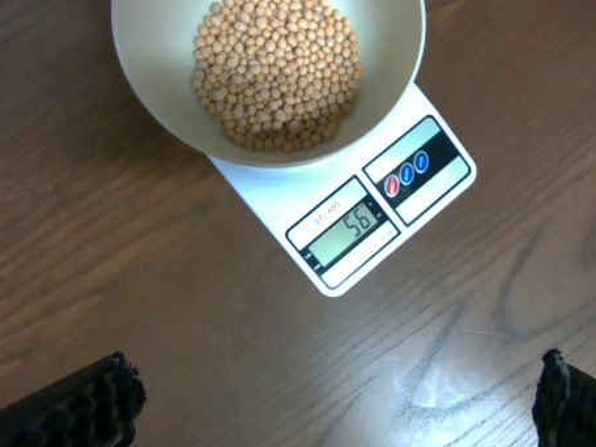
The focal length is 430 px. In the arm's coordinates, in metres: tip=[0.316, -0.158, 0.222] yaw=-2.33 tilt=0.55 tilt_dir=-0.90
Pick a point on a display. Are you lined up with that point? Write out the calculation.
Display: pixel (357, 222)
Spot straight below the gripper: (313, 305)
Gap right in the picture ≈ 0.030 m
Gap up in the picture ≈ 0.061 m
Picture right, in the arm's axes = (cos(yaw), sin(yaw)) = (cos(-2.33), sin(-2.33)) = (-0.688, -0.725)
Picture up, in the arm's axes = (-sin(yaw), cos(yaw)) = (0.725, -0.688)
Move = gap right · picture right + gap up · picture up = 0.030 · (-0.688, -0.725) + 0.061 · (0.725, -0.688) = (0.024, -0.064) m
Target = tip + move = (0.316, -0.158) + (0.024, -0.064) = (0.340, -0.222) m
Distance to move = √(0.024² + (-0.064)²) = 0.068 m
Lined up (within 0.02 m)? 0.068 ≥ 0.02, so no
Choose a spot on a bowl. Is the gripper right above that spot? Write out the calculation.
Bowl: pixel (153, 24)
Spot straight below the gripper: (313, 305)
Gap right in the picture ≈ -0.100 m
Gap up in the picture ≈ 0.170 m
Picture right, in the arm's axes = (cos(yaw), sin(yaw)) = (cos(-2.33), sin(-2.33)) = (-0.688, -0.725)
Picture up, in the arm's axes = (-sin(yaw), cos(yaw)) = (0.725, -0.688)
Move = gap right · picture right + gap up · picture up = -0.100 · (-0.688, -0.725) + 0.170 · (0.725, -0.688) = (0.192, -0.044) m
Target = tip + move = (0.316, -0.158) + (0.192, -0.044) = (0.508, -0.202) m
Distance to move = √(0.192² + (-0.044)²) = 0.197 m
Lined up (within 0.02 m)? 0.197 ≥ 0.02, so no
